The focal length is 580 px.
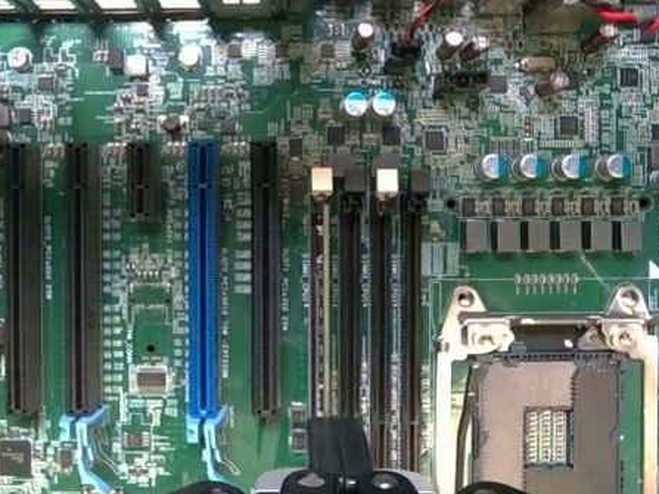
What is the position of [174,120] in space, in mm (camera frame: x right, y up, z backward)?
(-52, 43, -191)

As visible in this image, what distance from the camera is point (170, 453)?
0.198 m

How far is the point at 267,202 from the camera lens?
0.191 meters

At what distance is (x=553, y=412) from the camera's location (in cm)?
20.5

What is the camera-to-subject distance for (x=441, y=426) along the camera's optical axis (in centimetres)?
20.2

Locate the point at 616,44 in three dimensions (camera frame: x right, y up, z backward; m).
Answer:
(0.098, 0.069, -0.201)

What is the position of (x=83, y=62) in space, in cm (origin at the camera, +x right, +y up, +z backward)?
(-8.4, 6.3, -18.9)

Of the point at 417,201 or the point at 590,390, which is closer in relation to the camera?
the point at 417,201

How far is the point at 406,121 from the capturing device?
19.8 cm

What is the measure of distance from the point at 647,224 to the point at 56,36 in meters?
0.212

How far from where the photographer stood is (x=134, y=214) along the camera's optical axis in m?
0.186

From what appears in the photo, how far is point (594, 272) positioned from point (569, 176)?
3.5 cm

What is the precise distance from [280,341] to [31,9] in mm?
139

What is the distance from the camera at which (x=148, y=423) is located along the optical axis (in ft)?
0.647

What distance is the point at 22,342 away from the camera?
18.7cm

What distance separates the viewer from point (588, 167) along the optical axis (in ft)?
0.664

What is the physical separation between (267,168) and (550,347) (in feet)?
0.372

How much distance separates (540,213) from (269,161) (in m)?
0.094

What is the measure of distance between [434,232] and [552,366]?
6.0cm
